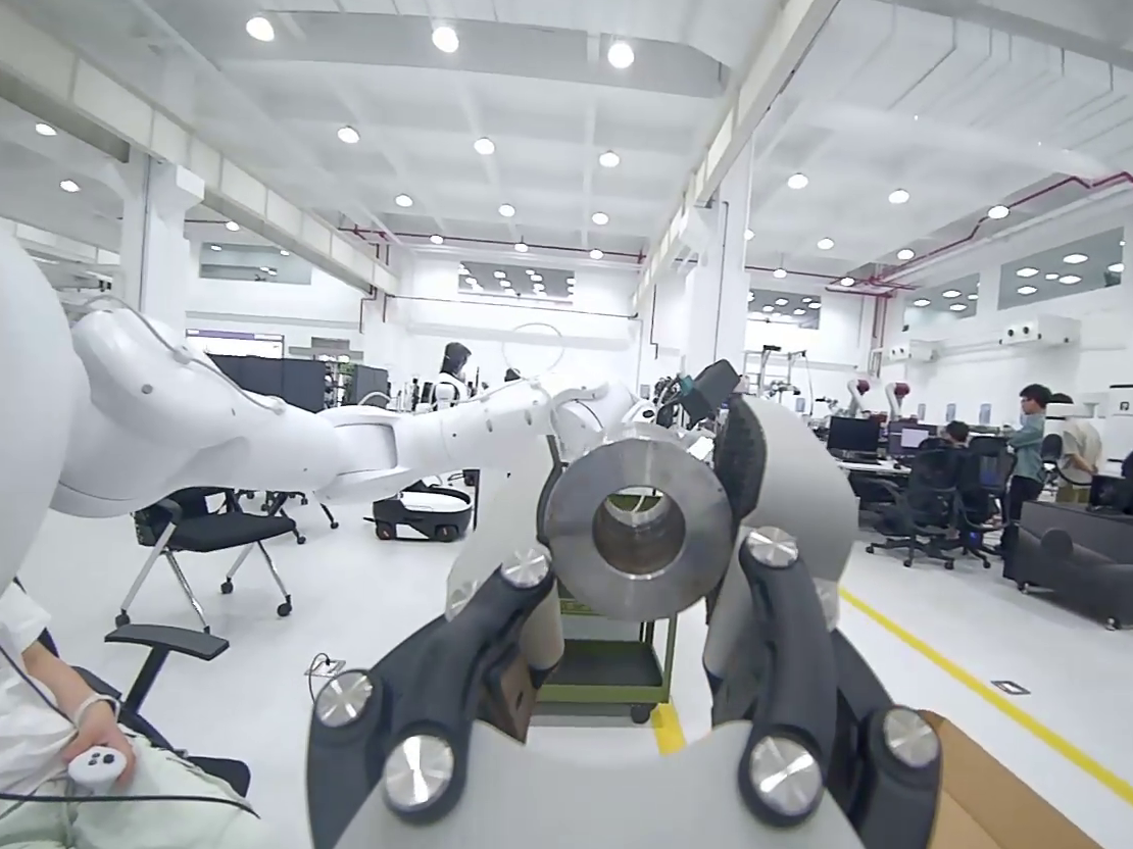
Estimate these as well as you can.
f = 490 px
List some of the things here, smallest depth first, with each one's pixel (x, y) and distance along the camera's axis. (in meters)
black office chair: [161, 641], 0.878 m
green utility cart: [605, 661], 1.789 m
black office chair: [182, 521], 2.053 m
black office chair: [921, 518], 3.531 m
black office chair: [988, 463], 3.566 m
computer monitor: [904, 438], 4.079 m
computer monitor: [844, 434], 4.269 m

